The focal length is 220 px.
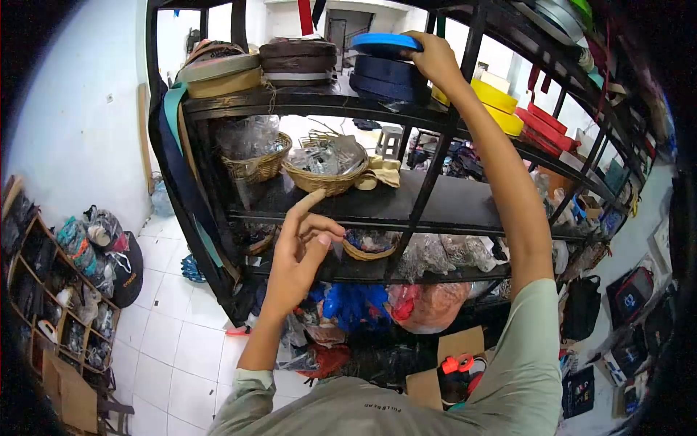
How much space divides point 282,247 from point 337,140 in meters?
0.400

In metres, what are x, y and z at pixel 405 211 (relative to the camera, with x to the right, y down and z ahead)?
(0.151, -0.043, 0.554)

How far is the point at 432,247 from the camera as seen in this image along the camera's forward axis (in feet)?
2.523

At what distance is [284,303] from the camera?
25.3 centimetres

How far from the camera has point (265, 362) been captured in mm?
302

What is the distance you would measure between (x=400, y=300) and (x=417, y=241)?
0.769ft

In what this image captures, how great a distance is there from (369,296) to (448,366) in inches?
20.18

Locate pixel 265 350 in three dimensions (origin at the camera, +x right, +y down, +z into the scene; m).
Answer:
(-0.124, 0.187, 0.291)

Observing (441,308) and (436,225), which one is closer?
(436,225)

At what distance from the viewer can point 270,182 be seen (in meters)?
0.573

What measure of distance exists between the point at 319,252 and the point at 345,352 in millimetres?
1263

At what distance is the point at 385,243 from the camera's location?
27.07 inches

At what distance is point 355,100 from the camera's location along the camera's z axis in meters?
0.322

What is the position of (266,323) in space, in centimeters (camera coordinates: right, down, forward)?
(-10.9, 12.9, 27.1)

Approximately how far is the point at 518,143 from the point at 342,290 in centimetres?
68.9

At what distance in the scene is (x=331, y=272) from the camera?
75.8 centimetres

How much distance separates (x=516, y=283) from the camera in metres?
0.211

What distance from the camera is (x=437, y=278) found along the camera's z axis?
79.4 cm

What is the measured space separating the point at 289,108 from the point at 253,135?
25.3 centimetres
